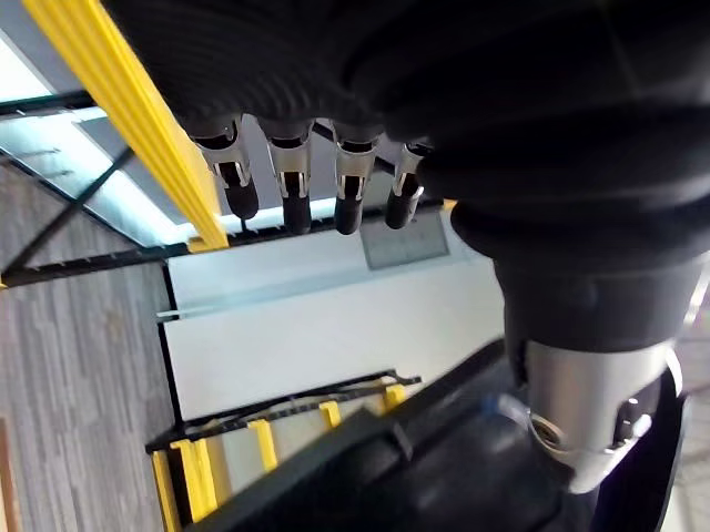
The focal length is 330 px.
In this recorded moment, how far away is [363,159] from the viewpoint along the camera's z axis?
144mm

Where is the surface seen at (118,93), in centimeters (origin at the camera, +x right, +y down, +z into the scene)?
(-27.3, -20.7, 37.3)

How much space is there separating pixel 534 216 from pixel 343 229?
0.145 meters

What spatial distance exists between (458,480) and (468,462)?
0.036ft

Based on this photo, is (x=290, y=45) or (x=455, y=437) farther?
(x=455, y=437)

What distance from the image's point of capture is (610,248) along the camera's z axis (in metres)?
0.051

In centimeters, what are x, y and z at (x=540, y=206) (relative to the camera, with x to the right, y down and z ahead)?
(2.9, -1.2, 5.5)

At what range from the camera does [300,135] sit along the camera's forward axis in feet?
0.401

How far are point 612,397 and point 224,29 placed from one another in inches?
4.09

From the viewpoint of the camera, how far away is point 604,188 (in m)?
0.047

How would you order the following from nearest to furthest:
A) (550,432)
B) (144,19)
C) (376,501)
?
(144,19) < (550,432) < (376,501)

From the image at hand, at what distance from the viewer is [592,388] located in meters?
0.068

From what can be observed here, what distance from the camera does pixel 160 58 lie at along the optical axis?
0.233ft

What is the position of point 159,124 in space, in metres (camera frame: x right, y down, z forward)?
(-0.275, -0.208, 0.454)

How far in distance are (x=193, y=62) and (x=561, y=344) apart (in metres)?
0.096

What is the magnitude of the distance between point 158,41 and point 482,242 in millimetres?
75

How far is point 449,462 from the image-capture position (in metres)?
0.186

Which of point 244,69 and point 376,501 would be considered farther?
point 376,501

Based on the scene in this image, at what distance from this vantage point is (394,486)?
17.7 centimetres

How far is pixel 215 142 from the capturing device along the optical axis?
4.61 inches

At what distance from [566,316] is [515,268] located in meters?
0.013

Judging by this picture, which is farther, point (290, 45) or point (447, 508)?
point (447, 508)

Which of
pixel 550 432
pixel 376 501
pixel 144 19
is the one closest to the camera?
pixel 144 19
